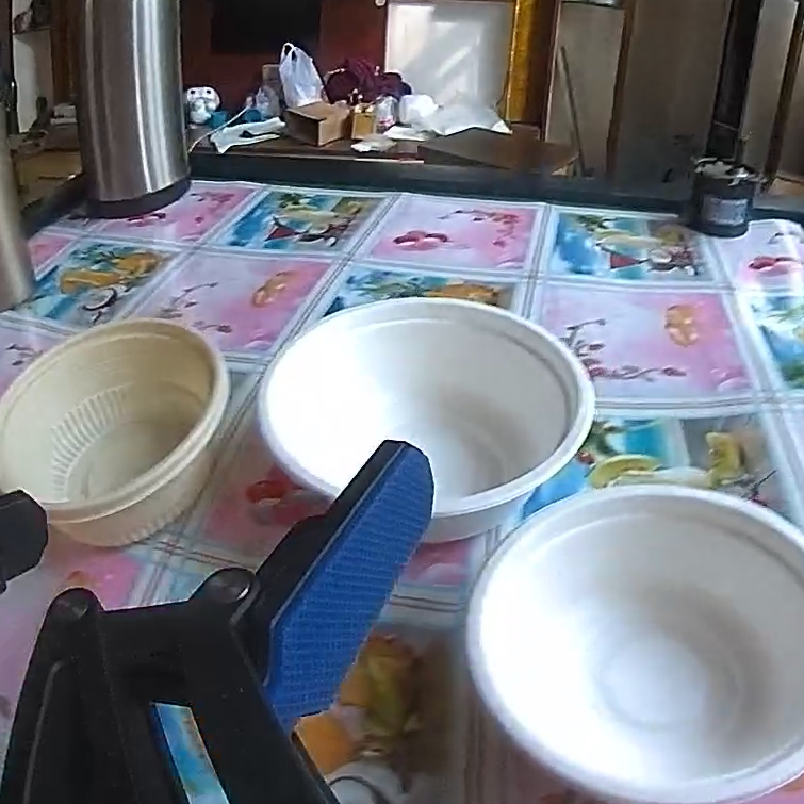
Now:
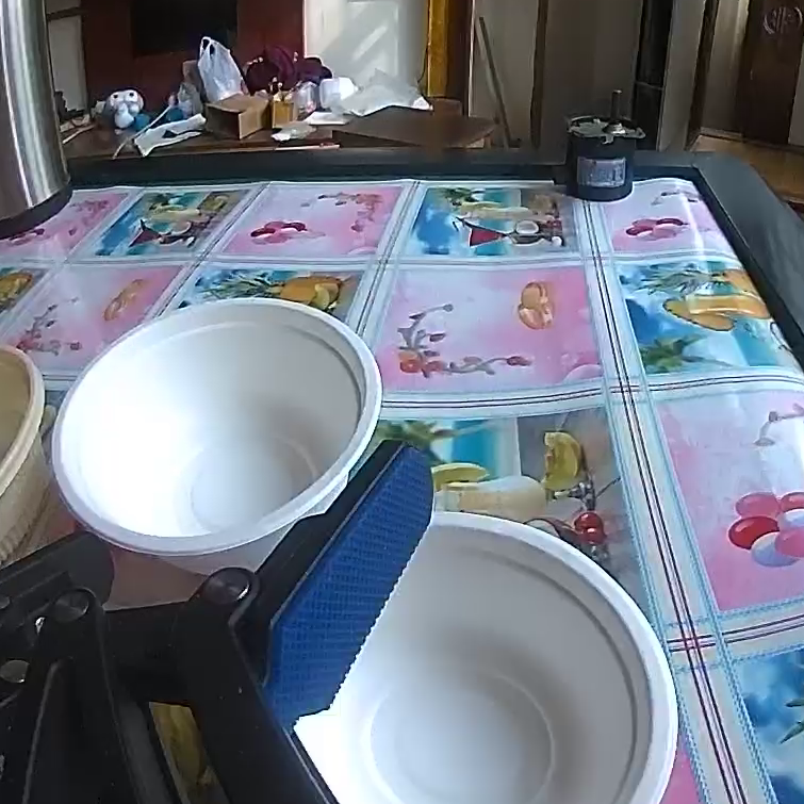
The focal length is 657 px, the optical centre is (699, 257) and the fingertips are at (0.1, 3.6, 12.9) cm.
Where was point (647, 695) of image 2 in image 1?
out of view
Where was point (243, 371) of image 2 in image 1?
[438, 364]
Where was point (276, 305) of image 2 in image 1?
[471, 306]
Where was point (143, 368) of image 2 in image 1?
[342, 353]
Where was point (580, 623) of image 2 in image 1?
[783, 579]
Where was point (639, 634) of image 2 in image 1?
out of view
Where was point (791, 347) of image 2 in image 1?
out of view
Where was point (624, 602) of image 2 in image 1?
out of view
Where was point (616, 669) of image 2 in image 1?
out of view
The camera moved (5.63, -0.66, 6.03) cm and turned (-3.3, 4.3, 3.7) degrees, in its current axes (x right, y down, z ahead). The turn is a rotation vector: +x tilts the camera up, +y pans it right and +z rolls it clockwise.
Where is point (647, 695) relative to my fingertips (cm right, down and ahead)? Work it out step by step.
Match in image 1: out of view, so can't triangulate
Estimated depth ≈ 14.8 cm
Right of the camera ≈ -1.4 cm
Down from the camera ≈ 11.8 cm
From the fingertips = (right, down, depth) - fingertips = (-1.4, 11.8, 14.8) - (0.1, 3.6, 12.9) = (-1.5, 8.2, 1.9) cm
Between the fingers? no
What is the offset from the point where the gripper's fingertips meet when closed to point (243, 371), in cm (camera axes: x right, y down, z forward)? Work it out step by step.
Match in image 1: (438, 364)
Lens distortion: too large to triangulate
Estimated depth ≈ 25.1 cm
Right of the camera ≈ -21.5 cm
Down from the camera ≈ 5.4 cm
From the fingertips = (right, down, depth) - fingertips = (-21.5, 5.4, 25.1) - (0.1, 3.6, 12.9) = (-21.6, 1.8, 12.2) cm
Between the fingers? no
